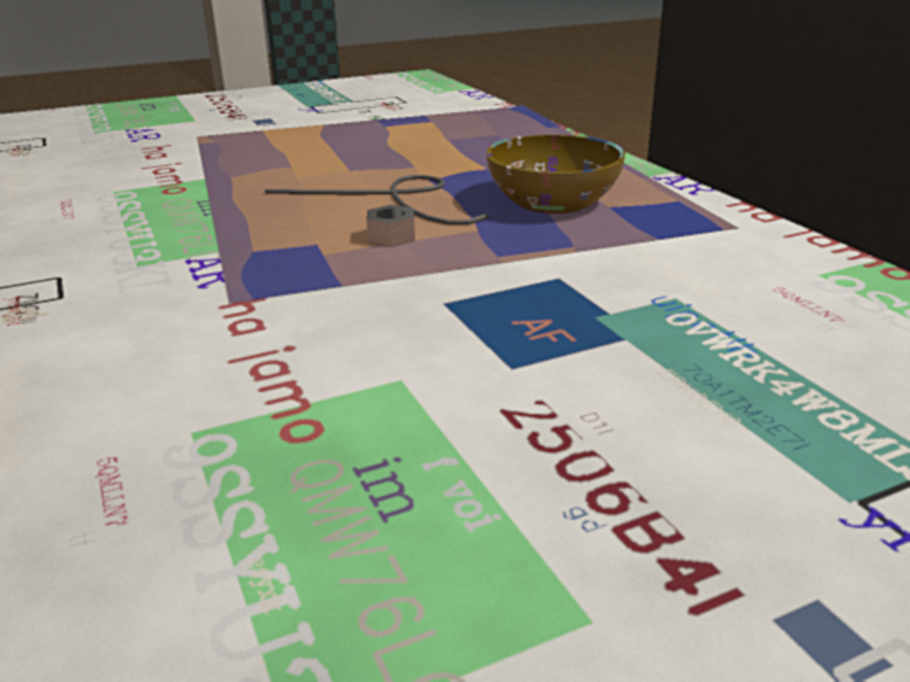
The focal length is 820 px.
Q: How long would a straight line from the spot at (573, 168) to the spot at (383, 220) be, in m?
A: About 0.148 meters.
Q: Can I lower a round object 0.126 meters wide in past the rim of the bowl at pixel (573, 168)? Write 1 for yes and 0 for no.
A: 0
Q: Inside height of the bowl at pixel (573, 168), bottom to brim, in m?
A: About 0.023 meters.
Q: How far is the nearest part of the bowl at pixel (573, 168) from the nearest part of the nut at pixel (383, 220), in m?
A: About 0.056 meters.
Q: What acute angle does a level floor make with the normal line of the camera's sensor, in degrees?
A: About 29°.
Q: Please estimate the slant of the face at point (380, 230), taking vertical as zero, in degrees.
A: About 0°.
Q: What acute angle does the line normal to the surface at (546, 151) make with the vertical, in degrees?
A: About 70°.
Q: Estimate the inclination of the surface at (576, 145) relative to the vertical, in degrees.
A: About 11°.
